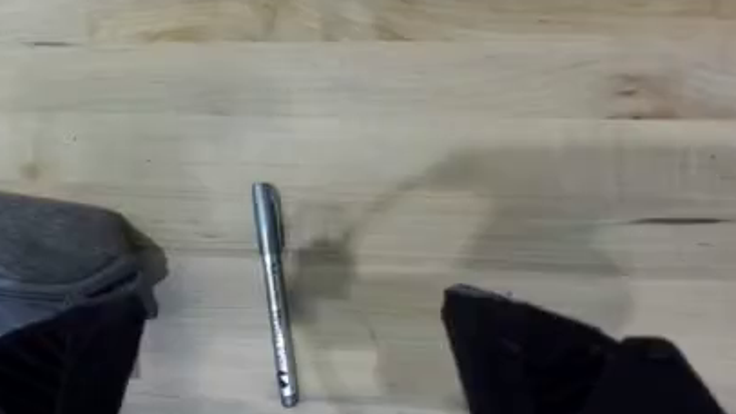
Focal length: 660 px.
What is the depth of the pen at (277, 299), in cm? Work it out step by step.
Real size ≈ 14.0 cm
Endpoints: (263, 184), (291, 406)
Size in the image = √((291 − 263)² + (406 − 184)²) = 224 px
Distance from the camera = focal length × real size / size in the image = 660 × 14.0 / 224 = 41.2 cm
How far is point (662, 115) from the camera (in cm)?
38.1
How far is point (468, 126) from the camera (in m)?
0.398
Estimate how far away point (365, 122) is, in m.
0.408
